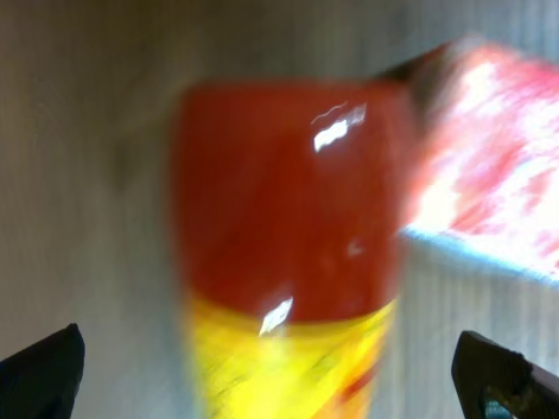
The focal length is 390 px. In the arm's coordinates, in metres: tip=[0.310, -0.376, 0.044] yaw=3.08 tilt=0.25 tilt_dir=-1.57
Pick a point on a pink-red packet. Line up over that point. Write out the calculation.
Pink-red packet: pixel (531, 195)
Going straight down, the gripper lands at: (270, 292)
Gap right in the picture ≈ 0.075 m
Gap up in the picture ≈ 0.036 m
Picture right, in the arm's axes = (cos(yaw), sin(yaw)) = (cos(3.08), sin(3.08)) = (-0.998, 0.062)
Picture up, in the arm's axes = (-sin(yaw), cos(yaw)) = (-0.062, -0.998)
Move = gap right * picture right + gap up * picture up = 0.075 * (-0.998, 0.062) + 0.036 * (-0.062, -0.998) = (-0.077, -0.031) m
Target = tip + move = (0.310, -0.376) + (-0.077, -0.031) = (0.233, -0.407) m
Distance to move = sqrt((-0.077)^2 + (-0.031)^2) = 0.083 m
Already lined up (within 0.02 m)? 0.083 >= 0.02, so no
